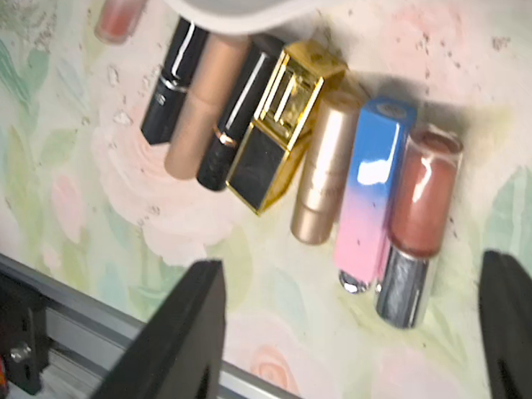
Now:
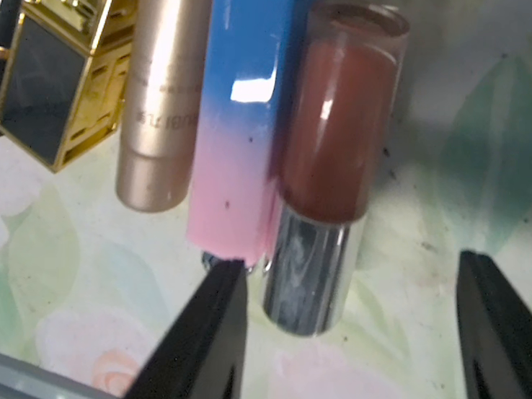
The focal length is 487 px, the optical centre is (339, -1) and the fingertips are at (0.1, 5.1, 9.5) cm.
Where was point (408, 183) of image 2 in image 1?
[465, 241]
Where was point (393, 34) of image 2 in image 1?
[454, 152]
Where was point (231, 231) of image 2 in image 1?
[359, 259]
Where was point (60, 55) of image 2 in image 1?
[270, 148]
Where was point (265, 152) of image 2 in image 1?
[382, 213]
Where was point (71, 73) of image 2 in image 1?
[275, 158]
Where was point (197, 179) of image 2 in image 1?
[342, 226]
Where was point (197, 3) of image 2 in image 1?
[348, 126]
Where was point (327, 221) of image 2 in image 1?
[416, 256]
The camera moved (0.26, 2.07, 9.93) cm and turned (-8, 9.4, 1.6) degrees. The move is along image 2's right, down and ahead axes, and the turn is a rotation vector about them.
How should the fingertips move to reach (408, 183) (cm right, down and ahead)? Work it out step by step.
Match in image 1: (465, 241)
Lens distortion: small, but non-square pixels can throw off triangulation
Estimated depth ≈ 12.5 cm
Right of the camera ≈ 1.8 cm
Down from the camera ≈ 4.4 cm
Offset = (right, down, depth) − fingertips = (1.8, 4.4, 12.5) − (0.1, 5.1, 9.5) = (1.7, -0.7, 3.0) cm
Between the fingers? no
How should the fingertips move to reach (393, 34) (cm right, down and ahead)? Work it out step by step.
Match in image 1: (454, 152)
Lens distortion: small, but non-square pixels can throw off triangulation
Estimated depth ≈ 9.9 cm
Right of the camera = (x − centre x) × depth ÷ focal length = (393 − 339) × 9.9 ÷ 487 = 1.1 cm
Down from the camera = (y − centre y) × depth ÷ focal length = (34 − (-1)) × 9.9 ÷ 487 = 0.7 cm
Offset = (right, down, depth) − fingertips = (1.1, 0.7, 9.9) − (0.1, 5.1, 9.5) = (1.0, -4.4, 0.4) cm
Between the fingers? no
